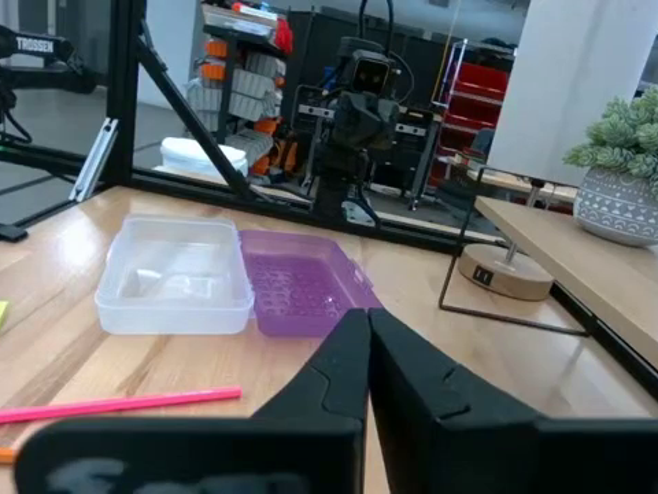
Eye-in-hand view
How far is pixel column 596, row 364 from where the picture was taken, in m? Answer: 0.504 m
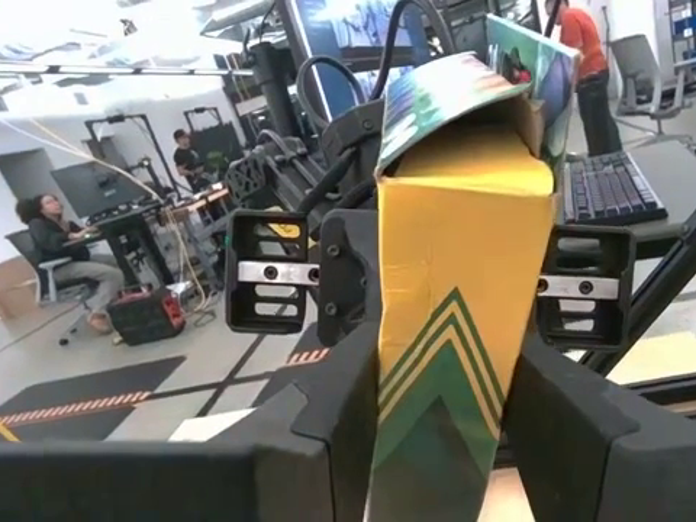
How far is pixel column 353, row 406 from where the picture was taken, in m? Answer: 0.074 m
